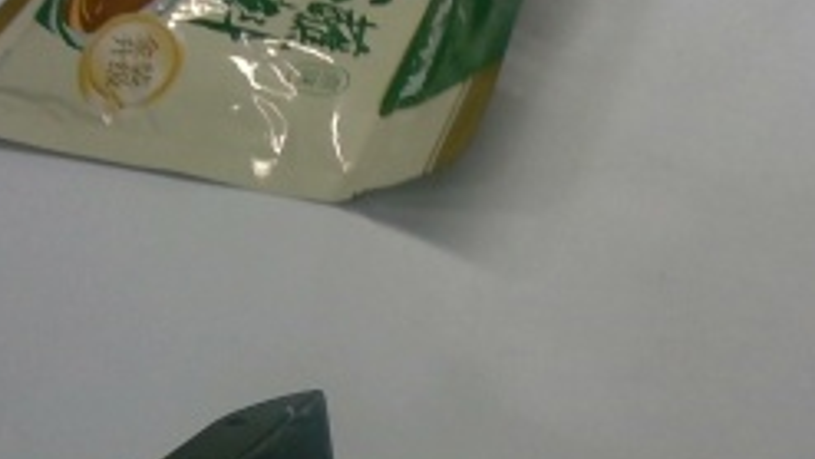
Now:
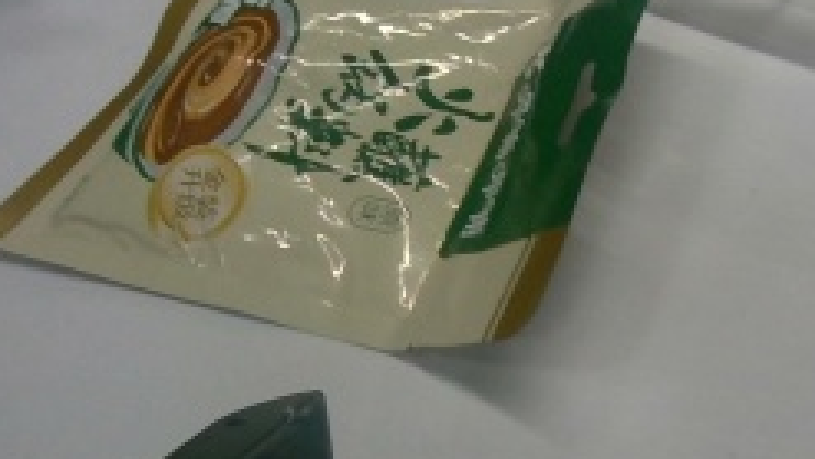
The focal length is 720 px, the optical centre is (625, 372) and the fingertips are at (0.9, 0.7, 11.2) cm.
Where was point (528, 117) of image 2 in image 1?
out of view
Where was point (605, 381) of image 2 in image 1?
[543, 221]
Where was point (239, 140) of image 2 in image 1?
[170, 9]
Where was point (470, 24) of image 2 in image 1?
out of view
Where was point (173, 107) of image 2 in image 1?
out of view
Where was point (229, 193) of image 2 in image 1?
[163, 60]
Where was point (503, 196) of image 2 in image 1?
[439, 54]
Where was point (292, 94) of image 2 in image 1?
out of view
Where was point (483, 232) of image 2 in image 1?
[421, 89]
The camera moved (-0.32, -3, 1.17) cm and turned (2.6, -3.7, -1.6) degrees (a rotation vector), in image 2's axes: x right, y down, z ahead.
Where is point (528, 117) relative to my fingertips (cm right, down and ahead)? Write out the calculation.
In image 1: out of view, so can't triangulate
Depth by eye ≈ 18.3 cm
Right of the camera = (x - centre x) * depth / focal length = (528 - 625) * 18.3 / 720 = -2.5 cm
Down from the camera = (y - centre y) * depth / focal length = (117 - 372) * 18.3 / 720 = -6.5 cm
Offset = (right, down, depth) - fingertips = (-2.5, -6.5, 18.3) - (0.9, 0.7, 11.2) = (-3.4, -7.2, 7.1) cm
Would the fingertips close on that exact spot? no
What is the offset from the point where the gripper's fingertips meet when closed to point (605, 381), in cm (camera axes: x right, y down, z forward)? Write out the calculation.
In image 1: (543, 221)
Lens distortion: small
Without the rotation = (543, 221) rotated by (-2.6, 3.7, 1.6) degrees = (594, 254)
Shift in y = 254 - 381 = -127 px
Pixels from centre = 254 - 372 = -118 px
Depth = (focal length * move down - pixels from centre * move ahead) / shift = (720 * (-3) - (-118) * 1.17) / (-127) = (-2160 - (-138.06)) / (-127) = -2021.94 / (-127) = 15.9 cm
Right of the camera = (x - centre x) * depth / focal length = (605 - 625) * 15.9 / 720 = -0.4 cm
Down from the camera = (y - centre y) * depth / focal length = (381 - 372) * 15.9 / 720 = 0.2 cm
Offset = (right, down, depth) - fingertips = (-0.4, 0.2, 15.9) - (0.9, 0.7, 11.2) = (-1.3, -0.5, 4.7) cm
Would the fingertips close on that exact spot? no
